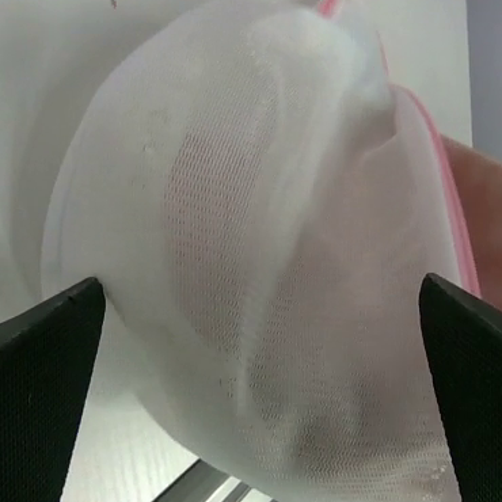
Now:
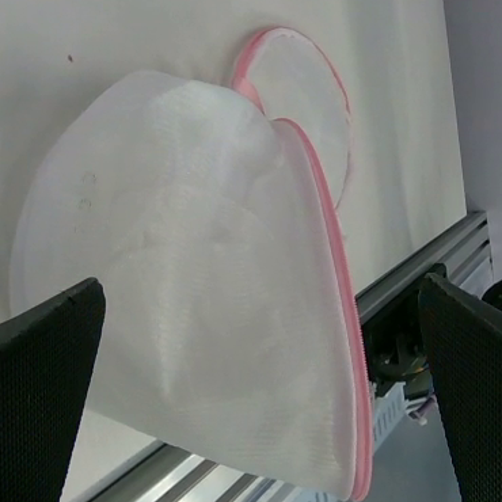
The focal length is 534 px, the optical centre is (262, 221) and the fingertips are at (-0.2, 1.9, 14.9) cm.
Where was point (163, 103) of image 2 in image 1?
[262, 30]
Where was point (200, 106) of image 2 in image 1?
[309, 39]
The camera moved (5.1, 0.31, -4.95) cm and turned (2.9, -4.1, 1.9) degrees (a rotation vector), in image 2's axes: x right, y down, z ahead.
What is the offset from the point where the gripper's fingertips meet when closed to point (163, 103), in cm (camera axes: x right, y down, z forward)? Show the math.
In image 1: (262, 30)
Lens distortion: small
Corrected for the turn = (262, 30) rotated by (-2.9, 4.1, -1.9) degrees = (294, 59)
Disparity in x = 294 - 163 = 131 px
Pixels from centre = 294 - 262 = 32 px
Depth = (focal length × move right - pixels from centre × move ahead) / disparity = (534 × 5.1 - 32 × (-4.95)) / 131 = (2723.4 - (-158.4)) / 131 = 2881.8 / 131 = 22.0 cm
Right of the camera = (x - centre x) × depth / focal length = (163 - 262) × 22.0 / 534 = -4.1 cm
Down from the camera = (y - centre y) × depth / focal length = (103 - 221) × 22.0 / 534 = -4.9 cm
From the fingertips = (right, down, depth) - fingertips = (-4.1, -4.9, 22.0) - (-0.2, 1.9, 14.9) = (-3.9, -6.8, 7.1) cm
Would the fingertips close on that exact spot? no
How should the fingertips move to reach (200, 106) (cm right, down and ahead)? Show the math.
In image 1: (309, 39)
Lens distortion: small
Corrected for the turn = (309, 39) rotated by (-2.9, 4.1, -1.9) degrees = (341, 65)
Disparity in x = 341 - 200 = 141 px
Pixels from centre = 341 - 262 = 79 px
Depth = (focal length × move right - pixels from centre × move ahead) / disparity = (534 × 5.1 - 79 × (-4.95)) / 141 = (2723.4 - (-391.05)) / 141 = 3114.45 / 141 = 22.1 cm
Right of the camera = (x - centre x) × depth / focal length = (200 - 262) × 22.1 / 534 = -2.6 cm
Down from the camera = (y - centre y) × depth / focal length = (106 - 221) × 22.1 / 534 = -4.8 cm
From the fingertips = (right, down, depth) - fingertips = (-2.6, -4.8, 22.1) - (-0.2, 1.9, 14.9) = (-2.4, -6.7, 7.2) cm
Would the fingertips close on that exact spot? no
